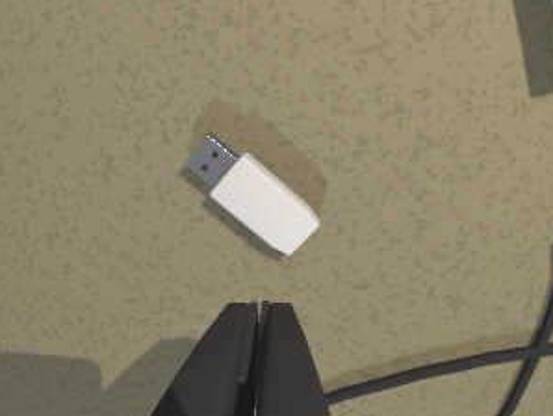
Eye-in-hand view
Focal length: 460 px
### How much farther away does point (15, 377) sit than the plug at (253, 195)? Give it in mm. Tell me briefly.
About 49 millimeters.

### Guess how far point (329, 322) is from the lens. Give it in mm. Tell me briefly.
About 162 millimeters.

### how far away is the plug at (253, 195) from point (32, 246)
Give it in mm. Tell me briefly.
approx 92 millimeters

